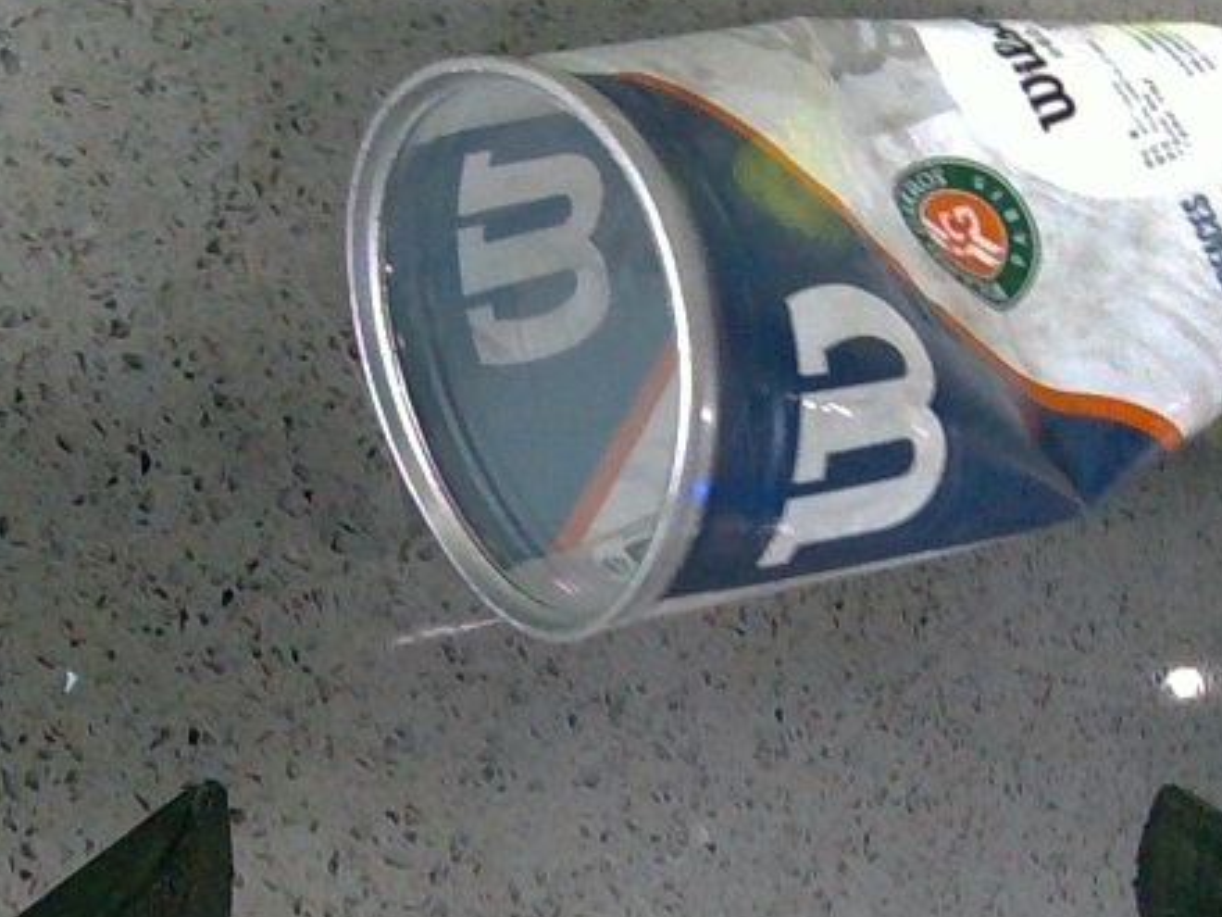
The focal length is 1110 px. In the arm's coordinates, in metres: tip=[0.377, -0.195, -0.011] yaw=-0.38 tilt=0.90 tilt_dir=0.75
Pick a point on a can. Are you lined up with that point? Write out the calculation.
Can: at (762, 307)
Spot straight below the gripper: (367, 858)
Offset right in the image ≈ 0.014 m
Offset up in the image ≈ 0.059 m
Image right, in the arm's axes = (cos(yaw), sin(yaw)) = (cos(-0.38), sin(-0.38)) = (0.929, -0.371)
Image up, in the arm's axes = (-sin(yaw), cos(yaw)) = (0.371, 0.929)
Move = offset right × image right + offset up × image up = 0.014 × (0.929, -0.371) + 0.059 × (0.371, 0.929) = (0.035, 0.050) m
Goal = tip + move = (0.377, -0.195) + (0.035, 0.050) = (0.412, -0.145) m
Distance to move = √(0.035² + 0.050²) = 0.061 m
Lined up (within 0.02 m)? 0.061 ≥ 0.02, so no
